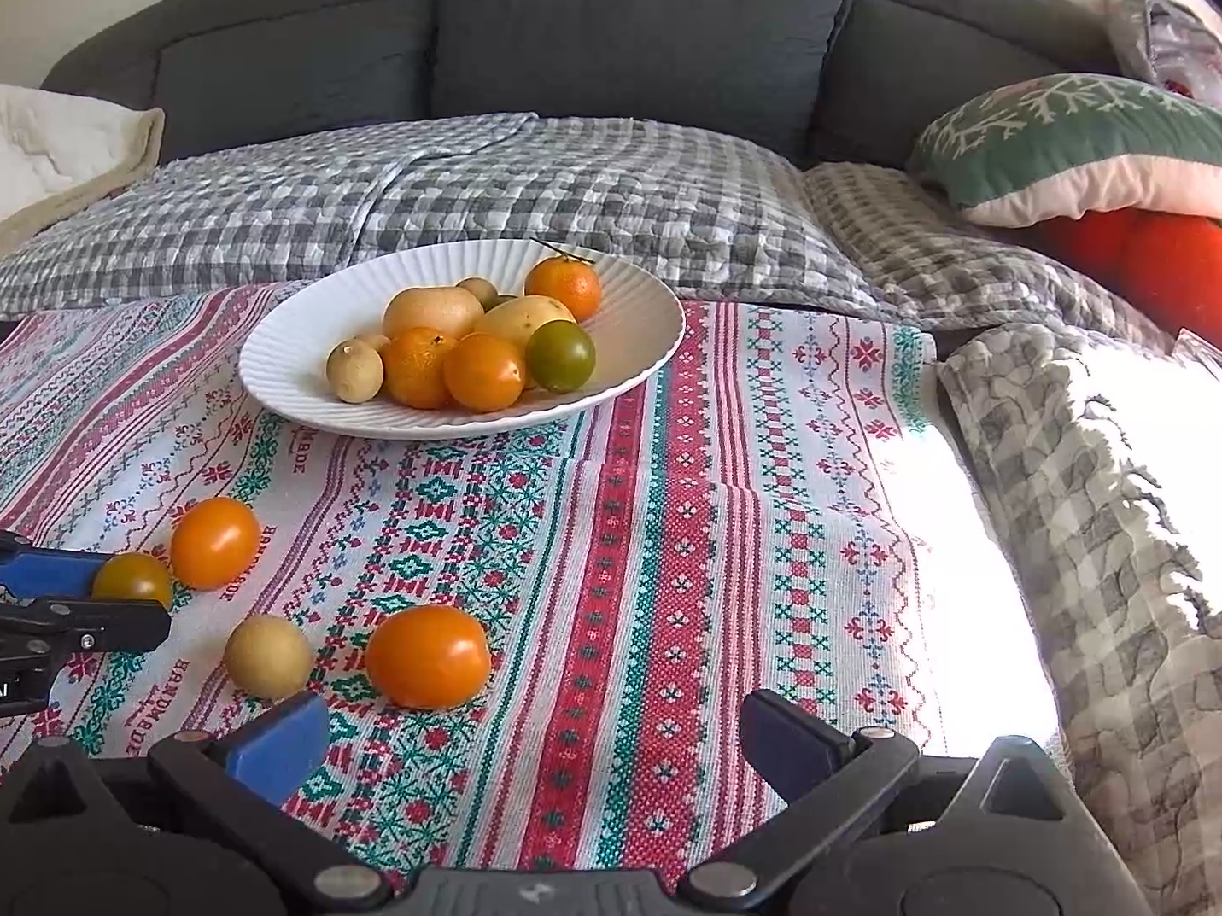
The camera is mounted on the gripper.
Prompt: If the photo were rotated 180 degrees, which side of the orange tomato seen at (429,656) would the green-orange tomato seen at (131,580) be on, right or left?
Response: right

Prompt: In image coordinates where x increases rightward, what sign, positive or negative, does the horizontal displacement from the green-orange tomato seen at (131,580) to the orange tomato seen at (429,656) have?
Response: positive

